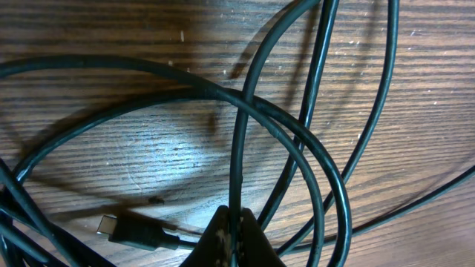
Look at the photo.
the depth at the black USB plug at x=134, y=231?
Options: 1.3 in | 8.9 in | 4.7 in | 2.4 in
4.7 in
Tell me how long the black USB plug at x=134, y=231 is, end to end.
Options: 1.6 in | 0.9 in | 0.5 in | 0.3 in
1.6 in
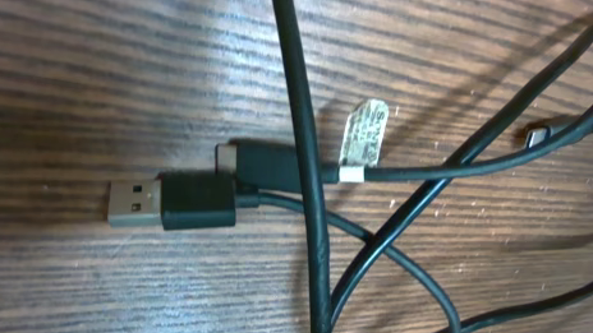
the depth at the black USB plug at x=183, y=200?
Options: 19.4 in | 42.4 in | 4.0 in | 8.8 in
4.0 in
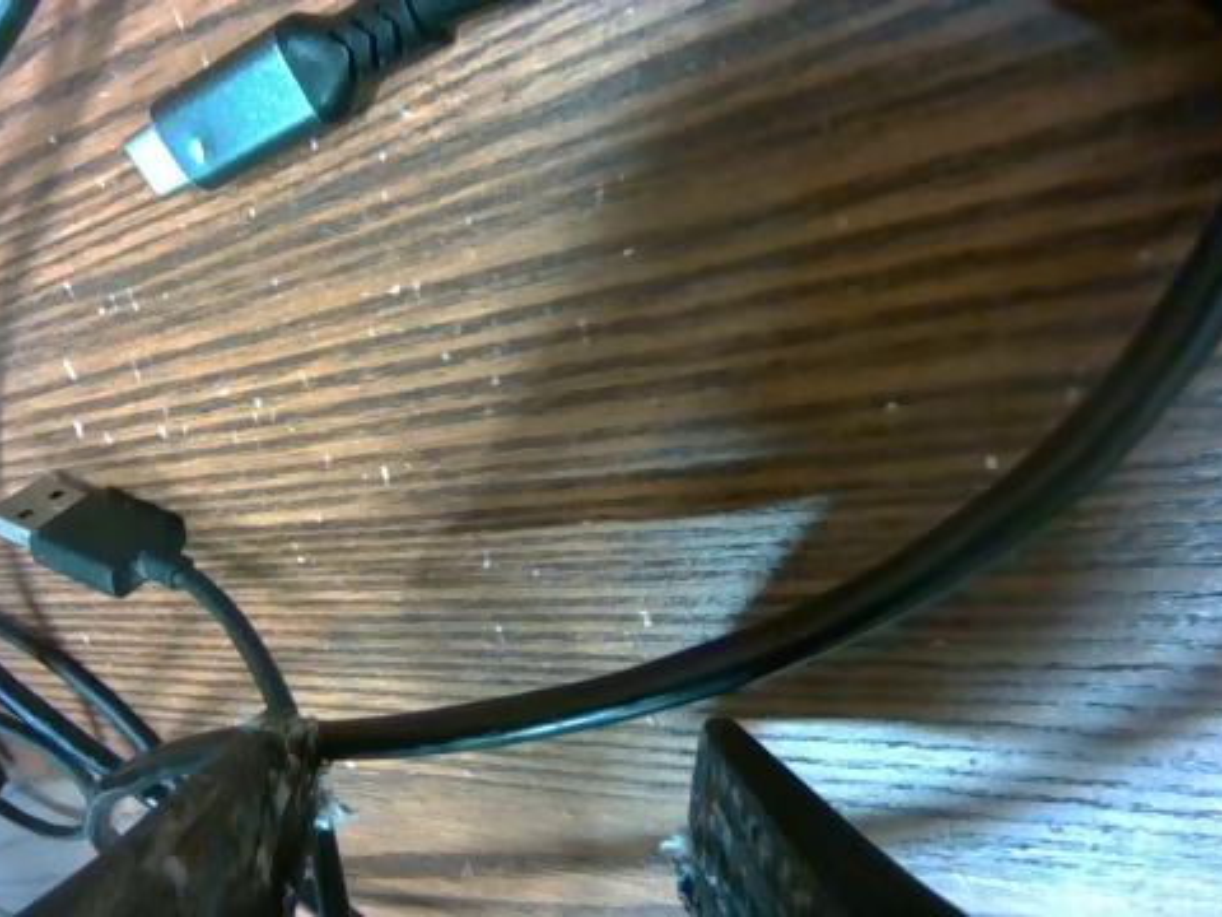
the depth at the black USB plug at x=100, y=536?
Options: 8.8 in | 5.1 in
5.1 in
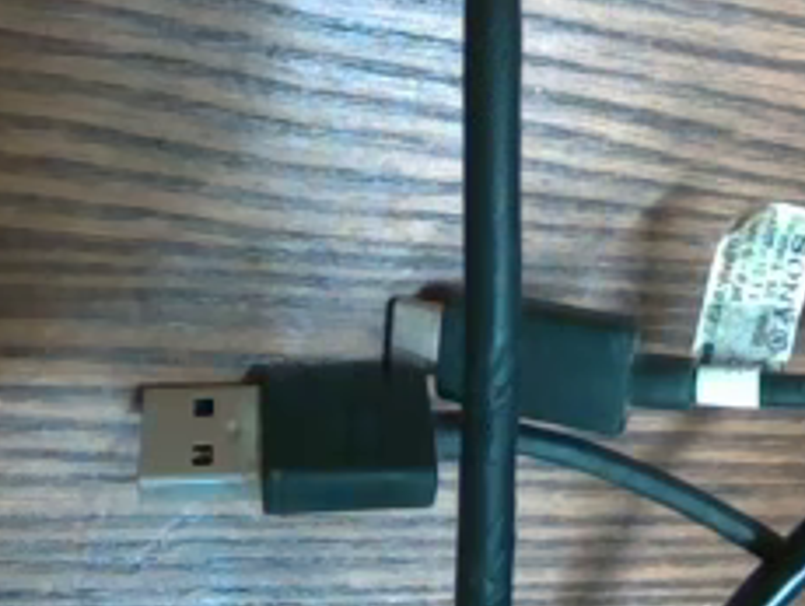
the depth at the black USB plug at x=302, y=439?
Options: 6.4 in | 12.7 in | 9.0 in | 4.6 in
4.6 in
